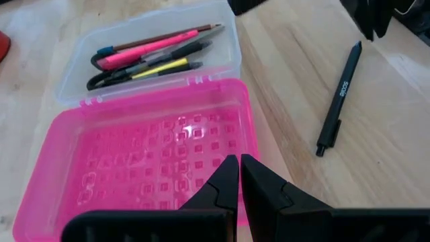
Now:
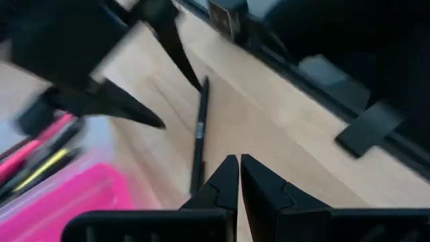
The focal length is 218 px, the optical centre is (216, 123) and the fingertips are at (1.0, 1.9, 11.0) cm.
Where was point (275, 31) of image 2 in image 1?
out of view
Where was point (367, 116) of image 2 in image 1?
out of view
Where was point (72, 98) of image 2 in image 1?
out of view
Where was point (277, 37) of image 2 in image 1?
out of view
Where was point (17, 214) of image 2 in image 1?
[138, 94]
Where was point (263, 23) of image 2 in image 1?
out of view
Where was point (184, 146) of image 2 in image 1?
[316, 98]
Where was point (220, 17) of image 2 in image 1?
out of view
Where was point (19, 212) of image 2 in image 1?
[140, 94]
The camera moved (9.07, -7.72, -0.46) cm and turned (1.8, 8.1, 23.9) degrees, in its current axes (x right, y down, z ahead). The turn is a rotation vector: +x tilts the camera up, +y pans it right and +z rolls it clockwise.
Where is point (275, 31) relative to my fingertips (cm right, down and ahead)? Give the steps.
In image 1: out of view, so can't triangulate
Estimated depth ≈ 24.2 cm
Right of the camera = (x - centre x) × depth / focal length = (275 - 216) × 24.2 / 218 = 6.5 cm
Down from the camera = (y - centre y) × depth / focal length = (31 - 123) × 24.2 / 218 = -10.2 cm
From the fingertips = (right, down, depth) - fingertips = (6.5, -10.2, 24.2) - (1.0, 1.9, 11.0) = (5.5, -12.1, 13.2) cm
Is that point where the fingertips would close? no
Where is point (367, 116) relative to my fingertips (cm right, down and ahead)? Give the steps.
In image 1: out of view, so can't triangulate
Estimated depth ≈ 19.6 cm
Right of the camera = (x - centre x) × depth / focal length = (367 - 216) × 19.6 / 218 = 13.6 cm
Down from the camera = (y - centre y) × depth / focal length = (116 - 123) × 19.6 / 218 = -0.6 cm
From the fingertips = (right, down, depth) - fingertips = (13.6, -0.6, 19.6) - (1.0, 1.9, 11.0) = (12.6, -2.5, 8.6) cm
Is that point where the fingertips would close? no
